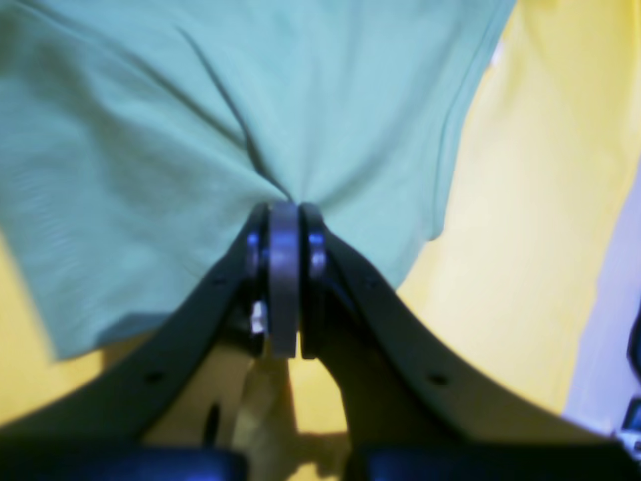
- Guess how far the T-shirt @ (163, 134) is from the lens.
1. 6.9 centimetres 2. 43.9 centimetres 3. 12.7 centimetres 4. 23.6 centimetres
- 3.
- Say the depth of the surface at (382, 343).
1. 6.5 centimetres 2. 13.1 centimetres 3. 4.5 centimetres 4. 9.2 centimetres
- 1.
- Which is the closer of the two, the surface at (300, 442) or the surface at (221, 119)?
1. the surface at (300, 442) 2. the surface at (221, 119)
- 2.
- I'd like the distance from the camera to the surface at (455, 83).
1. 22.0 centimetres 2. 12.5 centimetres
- 1.
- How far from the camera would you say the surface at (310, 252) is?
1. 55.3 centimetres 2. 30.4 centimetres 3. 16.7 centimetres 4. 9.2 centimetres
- 4.
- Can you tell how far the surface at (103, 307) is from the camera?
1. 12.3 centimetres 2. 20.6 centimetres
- 1.
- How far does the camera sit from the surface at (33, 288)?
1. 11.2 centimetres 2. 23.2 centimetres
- 1.
